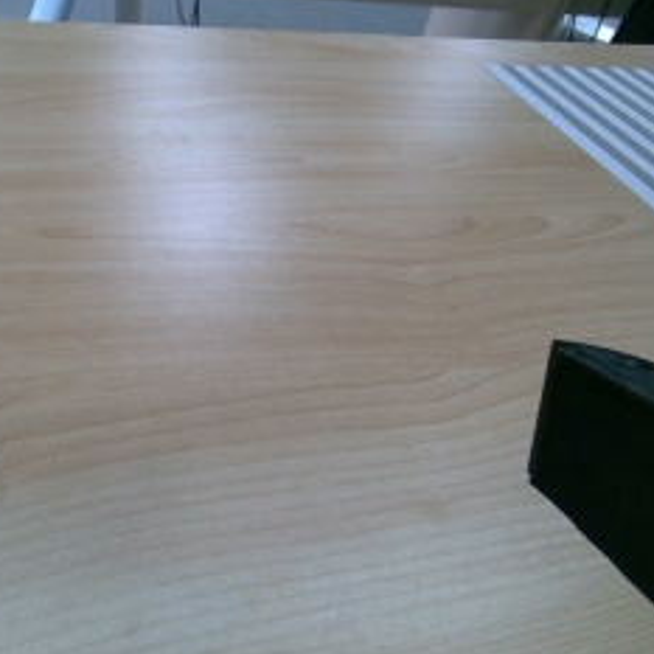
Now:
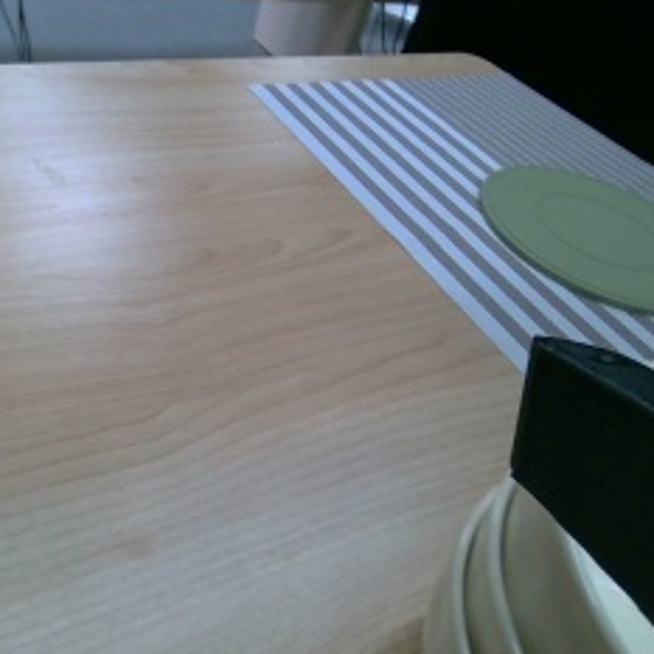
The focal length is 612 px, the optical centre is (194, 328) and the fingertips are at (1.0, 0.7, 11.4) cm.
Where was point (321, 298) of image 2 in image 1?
[602, 282]
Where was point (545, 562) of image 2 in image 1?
out of view
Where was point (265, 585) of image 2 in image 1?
[588, 578]
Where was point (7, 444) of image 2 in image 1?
[281, 383]
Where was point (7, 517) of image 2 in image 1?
[288, 455]
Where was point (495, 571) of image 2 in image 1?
out of view
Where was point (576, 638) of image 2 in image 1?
out of view
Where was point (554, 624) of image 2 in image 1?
out of view
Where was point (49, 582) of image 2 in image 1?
[341, 530]
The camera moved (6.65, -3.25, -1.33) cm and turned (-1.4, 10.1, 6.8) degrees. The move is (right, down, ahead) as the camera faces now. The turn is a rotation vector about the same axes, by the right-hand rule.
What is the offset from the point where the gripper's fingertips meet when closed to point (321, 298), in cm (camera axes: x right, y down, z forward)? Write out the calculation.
Same point in image 1: (602, 282)
Lens distortion: small
With the camera's turn undone = (602, 282) rotated by (1.4, -10.1, -6.8) degrees = (454, 234)
Disparity in x = 454 - 321 = 133 px
Pixels from centre = 454 - 194 = 260 px
Depth = (focal length · move right - pixels from centre · move ahead) / disparity = (612 · 6.65 - 260 · (-1.33)) / 133 = (4069.8 - (-345.8)) / 133 = 4415.6 / 133 = 33.2 cm
Right of the camera = (x - centre x) · depth / focal length = (321 - 194) · 33.2 / 612 = 6.9 cm
Down from the camera = (y - centre y) · depth / focal length = (298 - 328) · 33.2 / 612 = -1.6 cm
Offset = (right, down, depth) - fingertips = (6.9, -1.6, 33.2) - (1.0, 0.7, 11.4) = (5.9, -2.3, 21.8) cm
Between the fingers? no
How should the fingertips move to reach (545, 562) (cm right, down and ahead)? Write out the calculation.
Same point in image 1: out of view, so can't triangulate
Estimated depth ≈ 12.4 cm
Right of the camera = (x - centre x) · depth / focal length = (545 - 194) · 12.4 / 612 = 7.1 cm
Down from the camera = (y - centre y) · depth / focal length = (562 - 328) · 12.4 / 612 = 4.7 cm
Offset = (right, down, depth) - fingertips = (7.1, 4.7, 12.4) - (1.0, 0.7, 11.4) = (6.1, 4.0, 1.0) cm
Between the fingers? no
